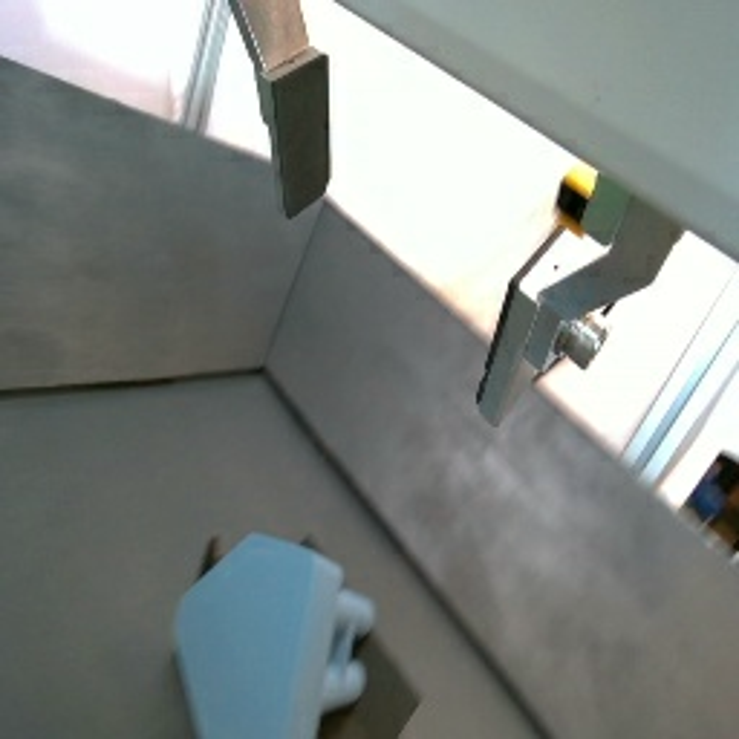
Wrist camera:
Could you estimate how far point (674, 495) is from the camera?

47.9 cm

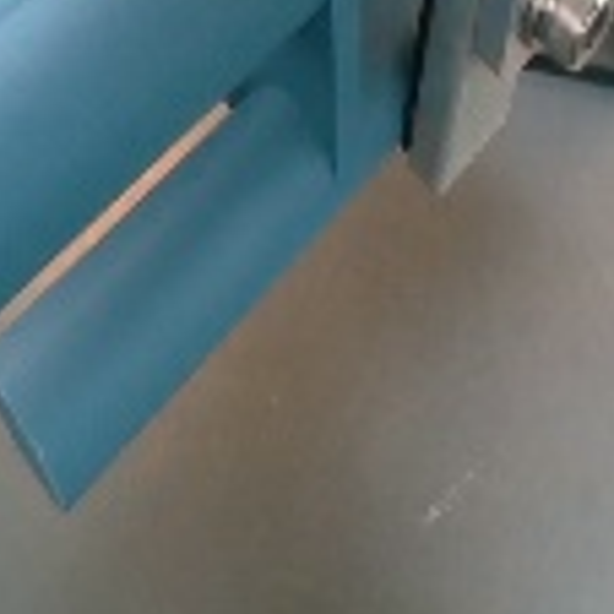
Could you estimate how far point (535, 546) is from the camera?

20.5 cm

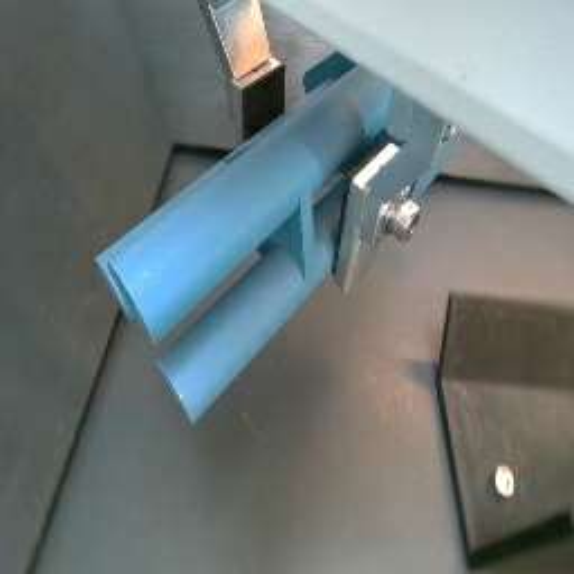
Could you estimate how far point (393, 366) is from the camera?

22.4 cm

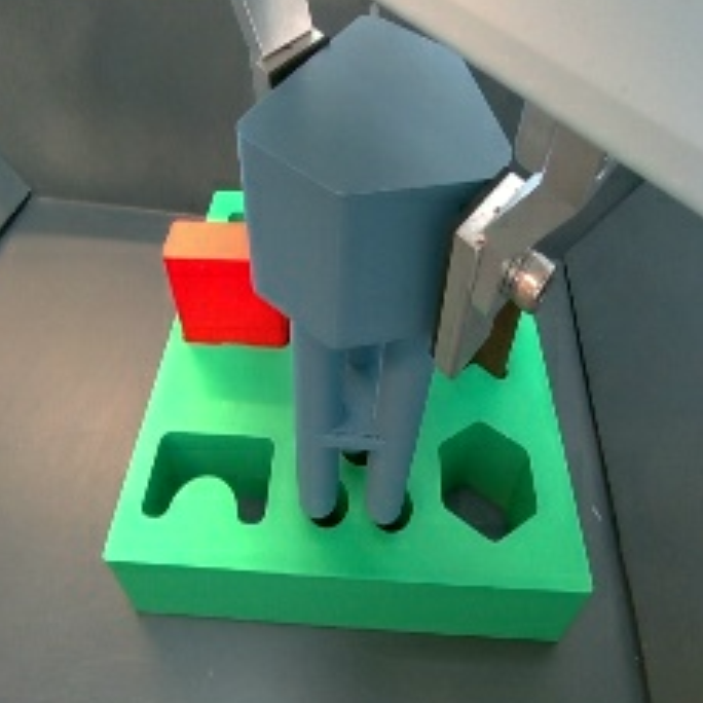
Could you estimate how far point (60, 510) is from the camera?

29.1 cm

